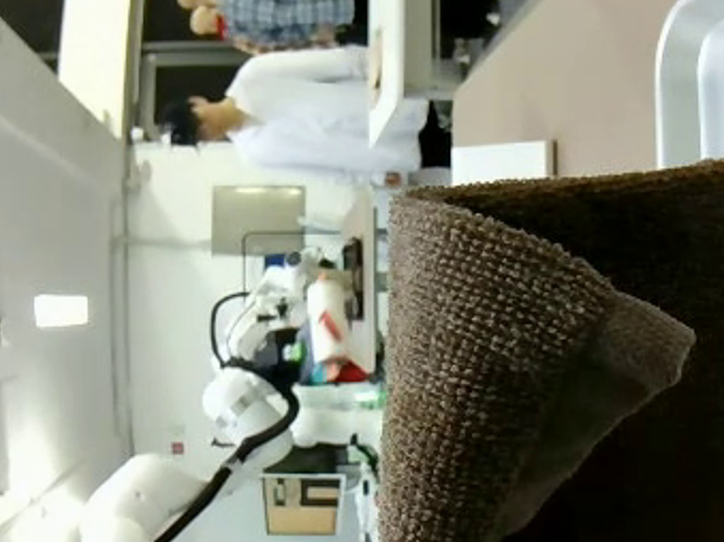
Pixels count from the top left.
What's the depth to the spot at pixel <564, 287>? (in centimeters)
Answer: Around 10.9 cm
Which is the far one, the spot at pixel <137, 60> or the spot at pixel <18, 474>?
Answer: The spot at pixel <137, 60>
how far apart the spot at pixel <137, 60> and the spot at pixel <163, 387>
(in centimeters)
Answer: Around 262.9 cm
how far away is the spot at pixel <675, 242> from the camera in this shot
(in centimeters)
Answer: Around 12.7 cm
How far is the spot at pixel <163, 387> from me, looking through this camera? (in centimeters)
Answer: Around 591.6 cm
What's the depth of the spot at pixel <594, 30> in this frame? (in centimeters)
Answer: Around 66.1 cm
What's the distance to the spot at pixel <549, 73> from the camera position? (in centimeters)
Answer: Around 78.0 cm
